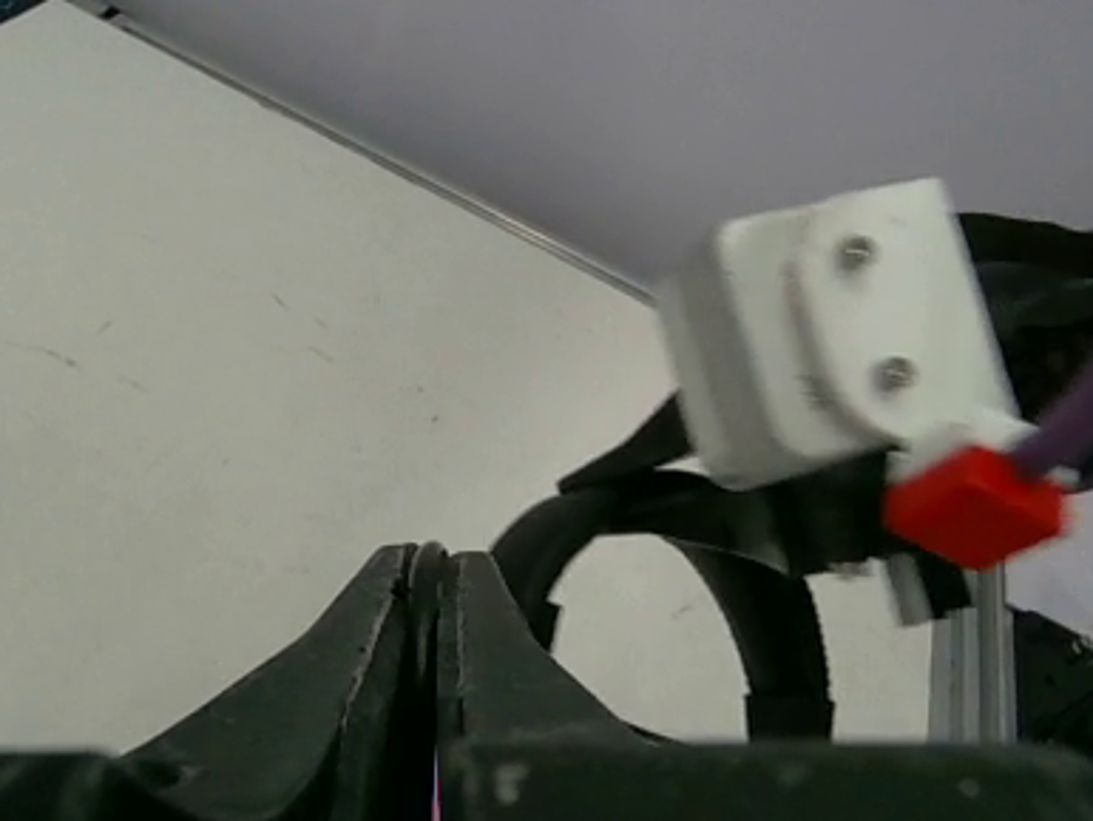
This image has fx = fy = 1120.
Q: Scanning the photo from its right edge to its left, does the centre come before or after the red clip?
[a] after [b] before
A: [a] after
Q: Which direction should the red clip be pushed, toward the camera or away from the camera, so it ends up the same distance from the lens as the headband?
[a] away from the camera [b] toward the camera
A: [a] away from the camera
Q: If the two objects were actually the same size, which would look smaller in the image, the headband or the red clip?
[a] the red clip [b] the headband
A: [b] the headband
